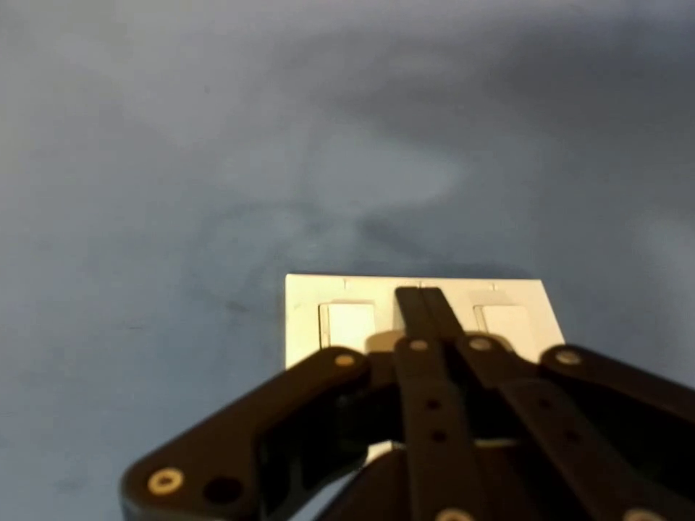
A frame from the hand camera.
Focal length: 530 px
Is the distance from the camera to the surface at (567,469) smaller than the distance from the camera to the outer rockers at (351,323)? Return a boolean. True
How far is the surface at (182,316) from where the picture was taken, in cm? Roughly 30.0 cm.
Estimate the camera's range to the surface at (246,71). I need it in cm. Roughly 39.7 cm.
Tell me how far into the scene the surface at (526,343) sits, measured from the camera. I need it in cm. Roughly 30.4 cm.
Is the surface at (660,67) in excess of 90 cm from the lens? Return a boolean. False
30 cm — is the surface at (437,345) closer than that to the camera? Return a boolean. True
